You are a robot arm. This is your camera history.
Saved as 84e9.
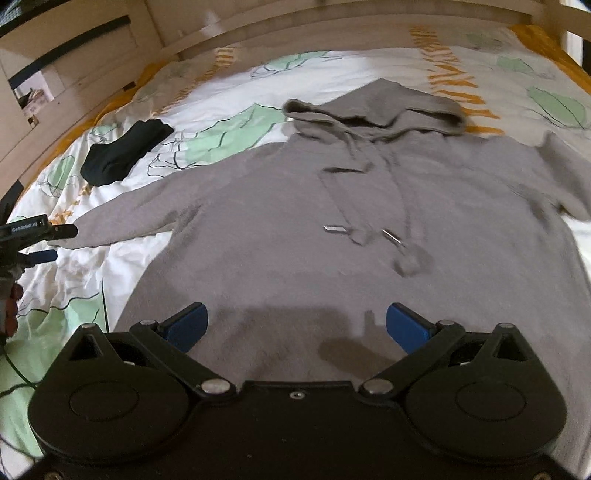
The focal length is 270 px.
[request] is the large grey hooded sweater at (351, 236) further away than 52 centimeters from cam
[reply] no
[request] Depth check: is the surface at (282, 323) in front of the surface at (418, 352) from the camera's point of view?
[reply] no
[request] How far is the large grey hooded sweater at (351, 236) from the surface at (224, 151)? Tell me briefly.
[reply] My estimate is 30.0 centimeters.
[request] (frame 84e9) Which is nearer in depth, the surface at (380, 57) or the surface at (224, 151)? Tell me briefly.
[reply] I'd say the surface at (224, 151).
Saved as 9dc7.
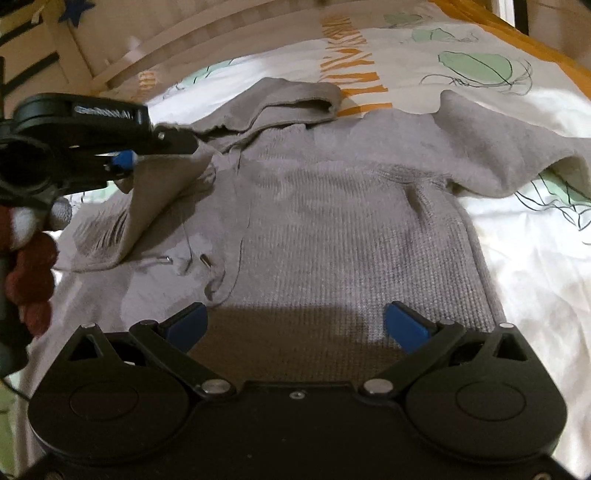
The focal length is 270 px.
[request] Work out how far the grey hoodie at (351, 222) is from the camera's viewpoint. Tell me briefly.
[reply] 17.2 centimeters from the camera.
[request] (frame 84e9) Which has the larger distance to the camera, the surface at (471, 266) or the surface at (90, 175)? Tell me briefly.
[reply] The surface at (90, 175) is the farther one.
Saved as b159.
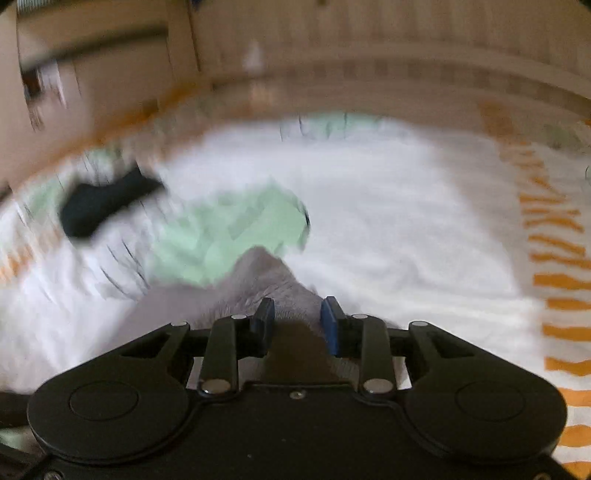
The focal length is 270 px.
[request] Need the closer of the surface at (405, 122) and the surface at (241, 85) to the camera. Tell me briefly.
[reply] That's the surface at (405, 122).
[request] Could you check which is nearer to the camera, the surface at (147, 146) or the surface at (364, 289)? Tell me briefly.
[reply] The surface at (364, 289).
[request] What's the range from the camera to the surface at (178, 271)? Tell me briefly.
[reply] Depth: 28.1 centimeters.
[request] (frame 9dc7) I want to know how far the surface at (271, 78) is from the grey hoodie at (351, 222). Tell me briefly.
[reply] I'd say 35.5 centimeters.
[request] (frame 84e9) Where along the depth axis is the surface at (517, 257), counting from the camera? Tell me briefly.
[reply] Approximately 16.2 centimeters.
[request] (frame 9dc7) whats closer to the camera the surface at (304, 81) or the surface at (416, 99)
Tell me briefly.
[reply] Should be the surface at (416, 99).
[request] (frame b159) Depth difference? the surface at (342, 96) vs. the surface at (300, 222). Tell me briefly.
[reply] I'd say 46.5 centimeters.
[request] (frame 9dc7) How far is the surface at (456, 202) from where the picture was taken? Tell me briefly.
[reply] Depth: 15.4 centimeters.
